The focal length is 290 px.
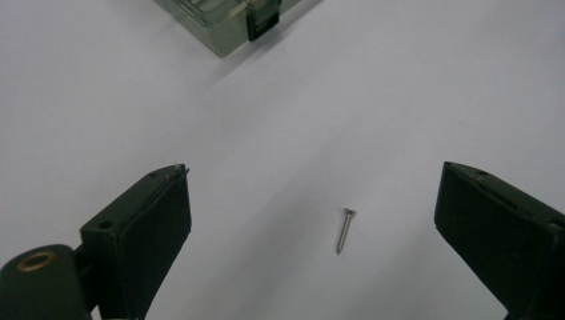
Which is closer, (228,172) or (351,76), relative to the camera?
(228,172)

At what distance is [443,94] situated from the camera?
0.618 feet

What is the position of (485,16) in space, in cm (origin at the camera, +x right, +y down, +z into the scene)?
(14.9, -10.6, 21.1)

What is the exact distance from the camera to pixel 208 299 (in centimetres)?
14.9

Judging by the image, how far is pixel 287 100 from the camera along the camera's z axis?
19.2cm

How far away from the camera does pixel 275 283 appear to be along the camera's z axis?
0.151 meters

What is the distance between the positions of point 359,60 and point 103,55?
7.39 inches

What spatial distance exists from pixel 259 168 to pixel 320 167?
0.037m

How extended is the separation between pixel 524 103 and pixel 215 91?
201 mm

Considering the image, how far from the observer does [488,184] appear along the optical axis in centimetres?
7.6

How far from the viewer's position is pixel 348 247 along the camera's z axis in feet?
0.512

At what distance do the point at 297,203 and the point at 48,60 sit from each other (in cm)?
21.4

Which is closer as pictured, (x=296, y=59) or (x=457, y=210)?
(x=457, y=210)

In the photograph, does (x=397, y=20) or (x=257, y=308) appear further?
(x=397, y=20)

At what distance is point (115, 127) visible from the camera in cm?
19.0

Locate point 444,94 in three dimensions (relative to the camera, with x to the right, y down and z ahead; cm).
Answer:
(10.6, -4.3, 18.8)

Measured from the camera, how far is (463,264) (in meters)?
0.151
